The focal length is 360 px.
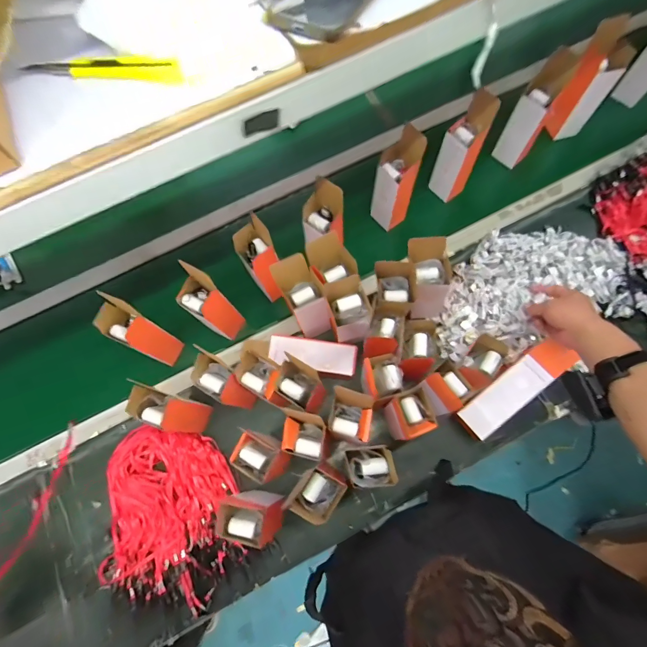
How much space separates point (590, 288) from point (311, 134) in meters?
0.826

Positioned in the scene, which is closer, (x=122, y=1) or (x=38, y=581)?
(x=122, y=1)

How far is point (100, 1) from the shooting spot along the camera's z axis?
1.022 feet

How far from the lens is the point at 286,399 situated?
0.604m

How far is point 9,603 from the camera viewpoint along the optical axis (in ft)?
2.196

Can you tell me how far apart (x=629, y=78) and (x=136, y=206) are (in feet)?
4.581

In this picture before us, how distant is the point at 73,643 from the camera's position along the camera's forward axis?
2.178 ft

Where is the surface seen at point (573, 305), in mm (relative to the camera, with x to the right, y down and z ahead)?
(387, -28, 554)

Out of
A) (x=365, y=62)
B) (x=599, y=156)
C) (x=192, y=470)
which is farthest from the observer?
(x=599, y=156)

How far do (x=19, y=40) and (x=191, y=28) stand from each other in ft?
0.548

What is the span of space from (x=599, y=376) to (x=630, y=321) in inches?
15.40

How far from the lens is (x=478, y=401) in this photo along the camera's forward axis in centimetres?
66.9

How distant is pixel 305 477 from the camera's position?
55.5cm

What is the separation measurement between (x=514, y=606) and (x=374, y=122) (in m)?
1.061

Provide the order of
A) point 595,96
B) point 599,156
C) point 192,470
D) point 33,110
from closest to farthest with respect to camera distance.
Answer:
1. point 33,110
2. point 192,470
3. point 595,96
4. point 599,156

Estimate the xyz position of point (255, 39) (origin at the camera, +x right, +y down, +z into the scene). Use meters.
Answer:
(-0.062, -0.259, 0.326)

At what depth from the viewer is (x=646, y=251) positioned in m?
0.768

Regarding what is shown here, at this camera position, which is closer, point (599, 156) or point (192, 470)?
point (192, 470)

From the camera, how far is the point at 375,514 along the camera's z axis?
687 mm

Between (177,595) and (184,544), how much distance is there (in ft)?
0.269

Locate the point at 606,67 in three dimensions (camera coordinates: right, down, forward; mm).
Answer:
(616, -557, 779)

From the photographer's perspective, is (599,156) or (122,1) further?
(599,156)

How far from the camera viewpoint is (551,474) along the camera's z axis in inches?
53.59
